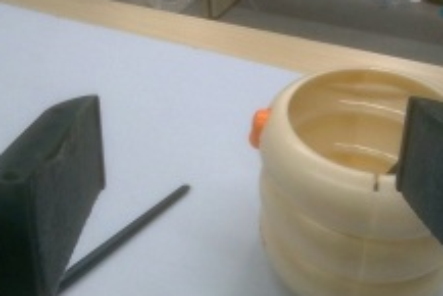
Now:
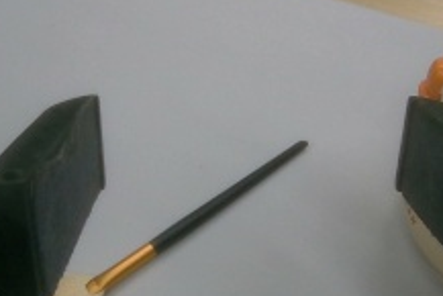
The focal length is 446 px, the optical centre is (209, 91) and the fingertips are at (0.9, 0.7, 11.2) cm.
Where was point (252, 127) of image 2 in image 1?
[143, 177]
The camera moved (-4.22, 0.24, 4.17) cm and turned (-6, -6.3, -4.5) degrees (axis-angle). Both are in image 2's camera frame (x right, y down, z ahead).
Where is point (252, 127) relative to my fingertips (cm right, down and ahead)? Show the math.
In image 1: (143, 177)
Lens distortion: small
Corrected for the turn = (143, 177) rotated by (6, 6.3, 4.5) degrees = (189, 125)
Shift in x = 189 - 252 = -63 px
Pixels from centre = 189 - 209 = -20 px
Depth = (focal length × move right - pixels from centre × move ahead) / shift = (446 × (-4.22) - (-20) × 4.17) / (-63) = (-1882.12 - (-83.4)) / (-63) = -1798.72 / (-63) = 28.6 cm
Right of the camera = (x - centre x) × depth / focal length = (252 - 209) × 28.6 / 446 = 2.8 cm
Down from the camera = (y - centre y) × depth / focal length = (127 - 91) × 28.6 / 446 = 2.3 cm
From the fingertips = (right, down, depth) - fingertips = (2.8, 2.3, 28.6) - (0.9, 0.7, 11.2) = (1.9, 1.6, 17.4) cm
Would closing now pinch that exact spot? no
